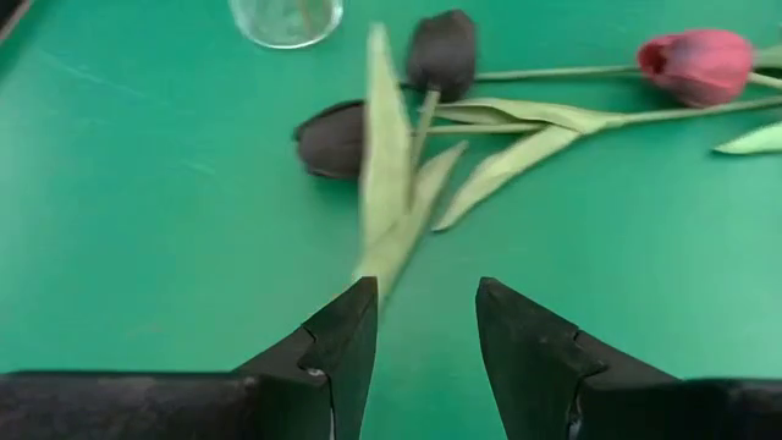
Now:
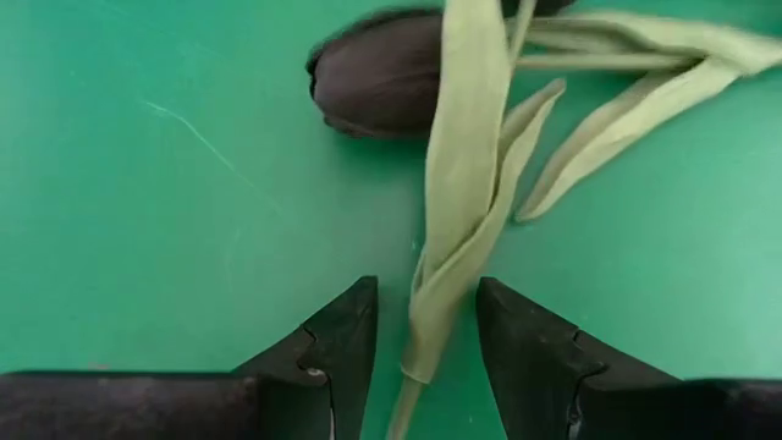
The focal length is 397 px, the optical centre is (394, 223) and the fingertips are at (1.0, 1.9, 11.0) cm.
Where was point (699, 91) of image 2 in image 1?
[549, 144]
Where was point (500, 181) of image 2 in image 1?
[415, 198]
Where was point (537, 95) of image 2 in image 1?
[448, 150]
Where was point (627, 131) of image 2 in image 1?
[502, 170]
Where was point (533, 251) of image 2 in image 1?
[447, 251]
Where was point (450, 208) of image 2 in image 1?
[377, 213]
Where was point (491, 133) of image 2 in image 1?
[401, 169]
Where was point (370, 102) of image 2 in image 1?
[331, 155]
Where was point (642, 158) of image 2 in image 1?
[520, 189]
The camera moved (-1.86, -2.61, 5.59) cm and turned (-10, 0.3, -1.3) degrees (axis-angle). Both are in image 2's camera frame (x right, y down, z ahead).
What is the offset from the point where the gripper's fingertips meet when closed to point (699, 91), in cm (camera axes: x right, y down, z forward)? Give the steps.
In image 1: (549, 144)
Lens distortion: small
With the camera's turn undone = (549, 144) rotated by (10, -0.3, 1.3) degrees = (557, 73)
Disparity in x = 557 − 699 = -142 px
Pixels from centre = 557 − 394 = 163 px
Depth = (focal length × move right − pixels from centre × move ahead) / disparity = (397 × (-1.86) − 163 × 5.59) / (-142) = (-738.42 − 911.17) / (-142) = -1649.59 / (-142) = 11.6 cm
Right of the camera = (x − centre x) × depth / focal length = (699 − 394) × 11.6 / 397 = 8.9 cm
Down from the camera = (y − centre y) × depth / focal length = (91 − 223) × 11.6 / 397 = -3.9 cm
From the fingertips = (right, down, depth) − fingertips = (8.9, -3.9, 11.6) − (1.0, 1.9, 11.0) = (7.9, -5.8, 0.6) cm
Would closing now pinch that exact spot? no
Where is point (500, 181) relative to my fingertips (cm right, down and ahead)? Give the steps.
In image 1: (415, 198)
Lens distortion: small
With the camera's turn undone = (415, 198) rotated by (10, -0.3, 1.3) degrees = (415, 127)
Disparity in x = 415 − 500 = -85 px
Pixels from centre = 415 − 394 = 21 px
Depth = (focal length × move right − pixels from centre × move ahead) / disparity = (397 × (-1.86) − 21 × 5.59) / (-85) = (-738.42 − 117.39) / (-85) = -855.81 / (-85) = 10.1 cm
Right of the camera = (x − centre x) × depth / focal length = (500 − 394) × 10.1 / 397 = 2.7 cm
Down from the camera = (y − centre y) × depth / focal length = (181 − 223) × 10.1 / 397 = -1.1 cm
From the fingertips = (right, down, depth) − fingertips = (2.7, -1.1, 10.1) − (1.0, 1.9, 11.0) = (1.7, -3.0, -0.9) cm
Would closing now pinch that exact spot? no
